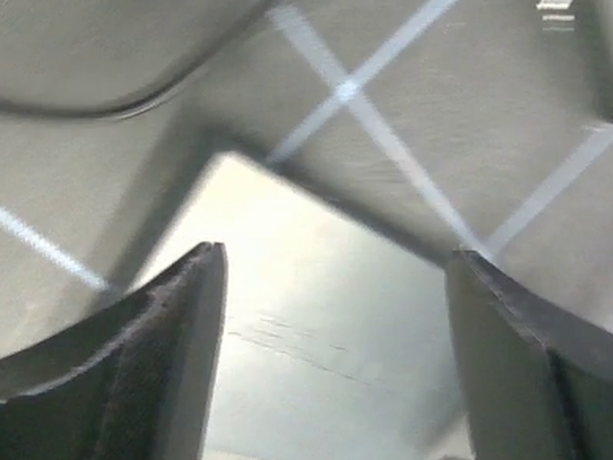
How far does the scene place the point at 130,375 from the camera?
94 mm

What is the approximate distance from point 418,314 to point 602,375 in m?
0.17

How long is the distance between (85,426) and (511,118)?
214mm

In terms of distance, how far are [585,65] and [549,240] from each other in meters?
0.08

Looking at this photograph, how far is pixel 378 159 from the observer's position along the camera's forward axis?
0.23 metres

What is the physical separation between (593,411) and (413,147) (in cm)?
17.7

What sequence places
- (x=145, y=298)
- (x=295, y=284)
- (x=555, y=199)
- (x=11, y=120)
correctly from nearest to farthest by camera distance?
(x=145, y=298) → (x=11, y=120) → (x=295, y=284) → (x=555, y=199)

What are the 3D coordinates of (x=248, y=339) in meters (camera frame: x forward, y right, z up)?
(0.220, -0.020, -0.038)

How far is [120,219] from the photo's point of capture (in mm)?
212

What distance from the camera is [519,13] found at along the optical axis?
229 mm

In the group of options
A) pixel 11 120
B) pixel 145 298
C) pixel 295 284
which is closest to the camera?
pixel 145 298

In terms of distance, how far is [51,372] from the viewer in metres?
0.08

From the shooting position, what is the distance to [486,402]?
118 mm

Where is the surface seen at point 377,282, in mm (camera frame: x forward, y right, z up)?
(228, 26, -19)

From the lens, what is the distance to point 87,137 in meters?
0.20

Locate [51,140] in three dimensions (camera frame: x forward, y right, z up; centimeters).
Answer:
(19.4, -7.8, 2.8)

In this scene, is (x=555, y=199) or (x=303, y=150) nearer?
(x=303, y=150)

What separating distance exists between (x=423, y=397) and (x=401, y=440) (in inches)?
0.88

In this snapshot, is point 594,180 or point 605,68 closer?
point 605,68

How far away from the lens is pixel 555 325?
9.4 centimetres

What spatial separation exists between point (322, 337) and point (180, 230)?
6.8 cm

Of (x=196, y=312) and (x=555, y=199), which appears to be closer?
(x=196, y=312)

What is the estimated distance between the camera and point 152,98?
0.20 metres
